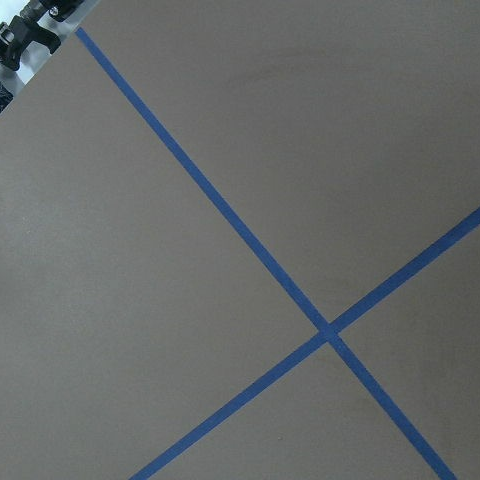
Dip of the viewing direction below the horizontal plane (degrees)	75 degrees
